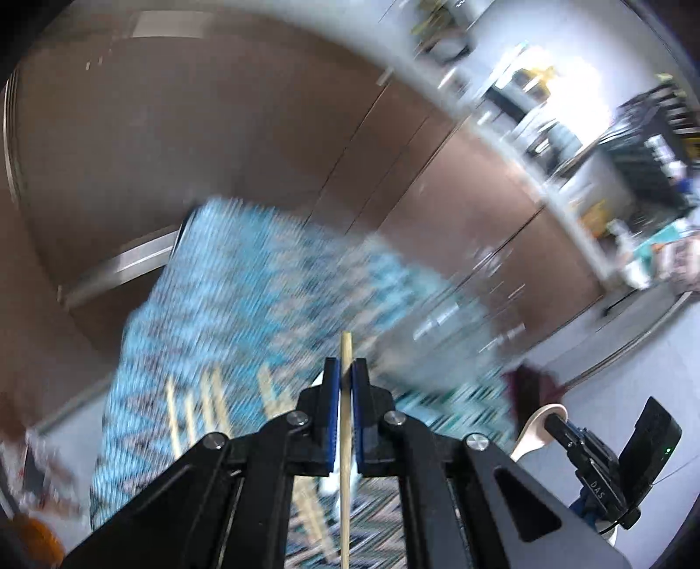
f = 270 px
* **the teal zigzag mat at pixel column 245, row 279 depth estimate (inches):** 12.6
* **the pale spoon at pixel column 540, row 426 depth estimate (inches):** 7.2
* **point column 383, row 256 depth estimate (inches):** 18.8
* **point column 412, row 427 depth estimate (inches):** 2.9
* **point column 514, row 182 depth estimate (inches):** 31.2
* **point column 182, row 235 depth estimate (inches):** 13.6
